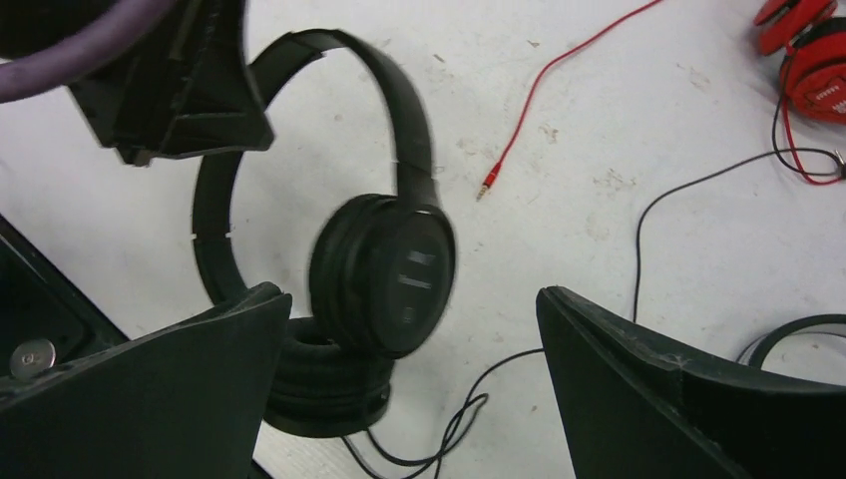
Prompt: If this image were rotated 180 degrees, which side of the red headphones at x=803, y=29 would the gripper be on, left or right?
Response: right

Prompt: Trimming the picture from its left side, which would disappear sooner: the black headphones at x=383, y=254 or the red headphones at x=803, y=29?
Response: the black headphones

Prompt: Which is nearer to bumping into the bottom border of the picture: the black headphones at x=383, y=254 or the red headphones at x=803, y=29?
Response: the black headphones

Prompt: Relative to the black headphones at x=383, y=254, does the red headphones at x=803, y=29 belong to the background or the foreground of the shot?
Response: the background

Prompt: If I tell someone to run a cable straight from the camera to one object, which needs less cable, the red headphones at x=803, y=29 or the black headphones at x=383, y=254?
Response: the black headphones

